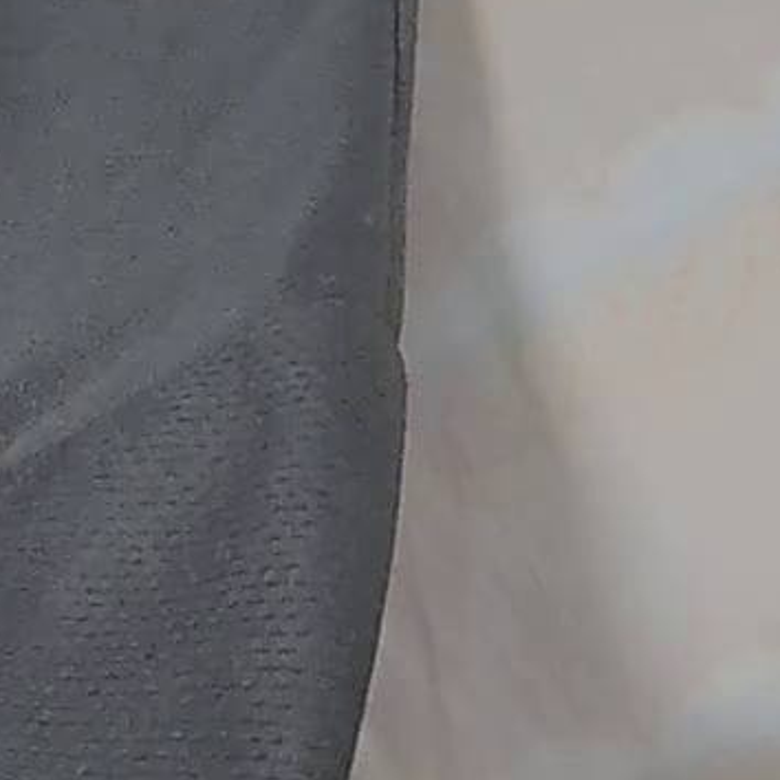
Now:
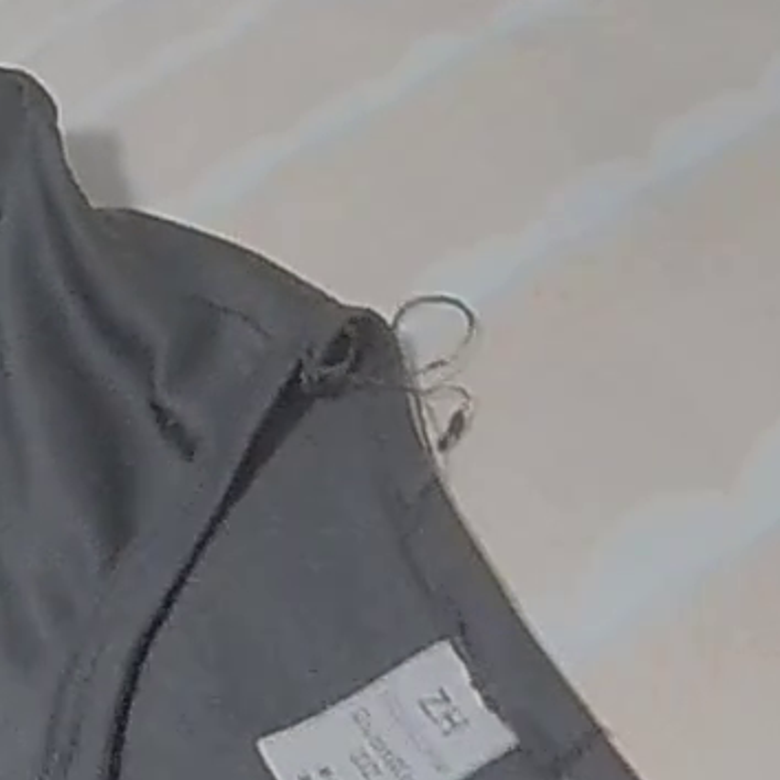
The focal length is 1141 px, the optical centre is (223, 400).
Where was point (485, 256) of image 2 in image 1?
out of view
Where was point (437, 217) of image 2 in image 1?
out of view
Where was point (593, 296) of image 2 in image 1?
out of view
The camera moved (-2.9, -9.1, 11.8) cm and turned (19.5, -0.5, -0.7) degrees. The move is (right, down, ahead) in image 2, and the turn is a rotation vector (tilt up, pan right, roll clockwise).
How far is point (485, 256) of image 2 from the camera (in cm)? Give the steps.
In image 1: out of view, so can't triangulate
Depth by eye ≈ 22.2 cm
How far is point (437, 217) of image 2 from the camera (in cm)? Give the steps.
In image 1: out of view, so can't triangulate
Depth by eye ≈ 23.6 cm
